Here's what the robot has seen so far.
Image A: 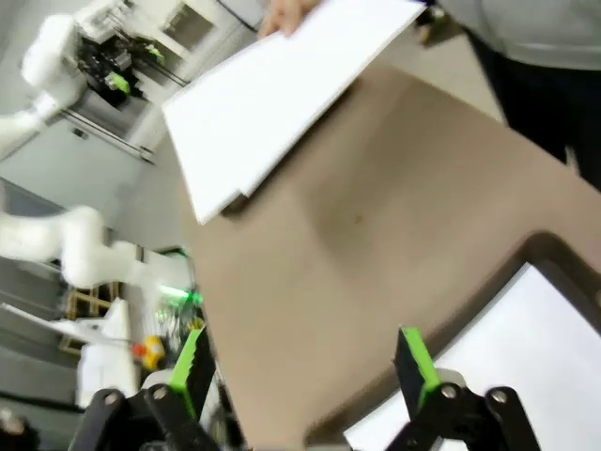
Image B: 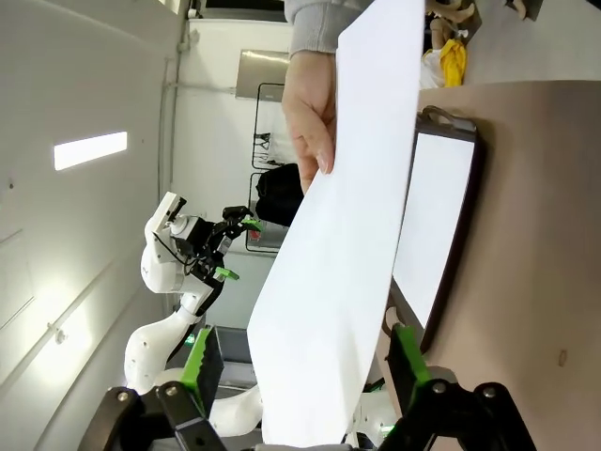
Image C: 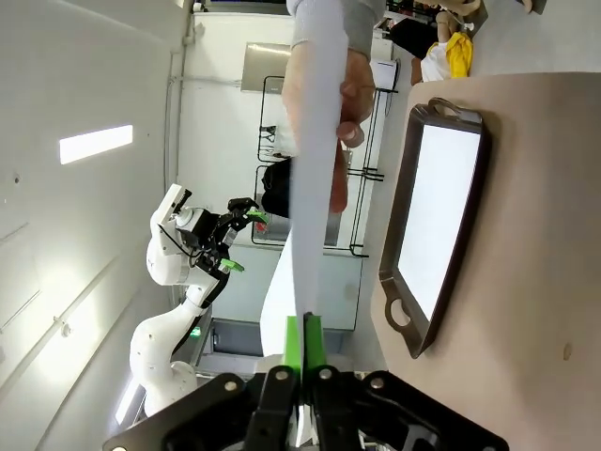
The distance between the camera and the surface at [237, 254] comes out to 454 cm.
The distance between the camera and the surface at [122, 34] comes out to 230 cm.
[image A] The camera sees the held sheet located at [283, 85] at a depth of 32 cm.
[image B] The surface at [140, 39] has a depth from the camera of 267 cm.
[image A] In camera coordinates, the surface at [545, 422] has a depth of 23 cm.
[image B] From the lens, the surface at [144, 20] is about 262 cm away.
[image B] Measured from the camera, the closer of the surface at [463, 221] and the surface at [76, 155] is the surface at [463, 221].
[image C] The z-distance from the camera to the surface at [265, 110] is 374 cm.
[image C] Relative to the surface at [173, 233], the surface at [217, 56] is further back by 298 cm.
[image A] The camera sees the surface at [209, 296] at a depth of 66 cm.
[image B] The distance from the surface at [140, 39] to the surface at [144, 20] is 20 cm.
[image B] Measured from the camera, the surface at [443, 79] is 185 cm away.
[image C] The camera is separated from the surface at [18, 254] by 152 cm.
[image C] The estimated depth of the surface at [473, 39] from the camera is 165 cm.
